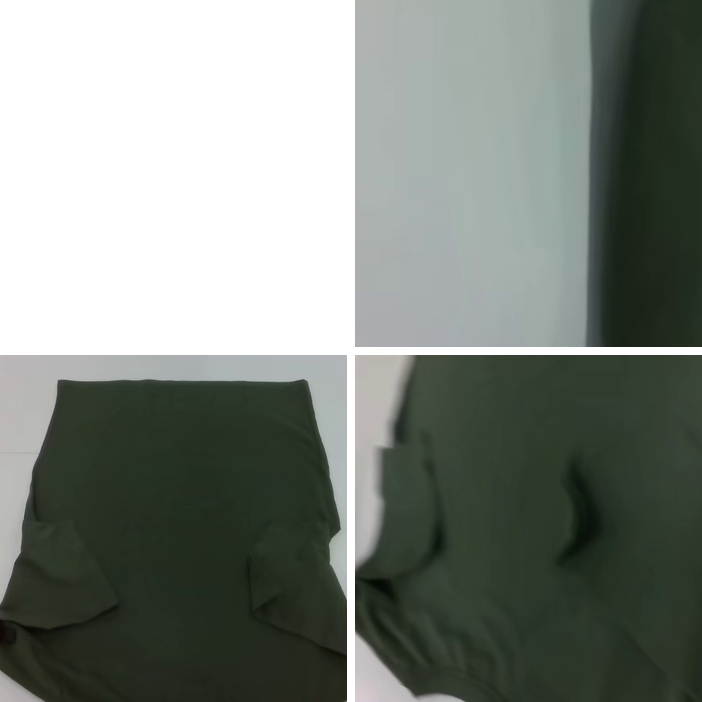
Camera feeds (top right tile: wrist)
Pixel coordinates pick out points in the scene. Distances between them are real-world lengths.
I'm wondering how far the spot at [697, 259] is from the spot at [357, 125]. Answer: 6.7 centimeters
I'm wondering how far the spot at [589, 297] is from the spot at [649, 254]. Answer: 1.4 centimeters
I'm wondering how far the spot at [548, 141] is from the spot at [587, 275]. Answer: 2.5 centimeters
Work out how far the spot at [697, 259] is from the camera's viewpoint. Answer: 20.2 centimeters
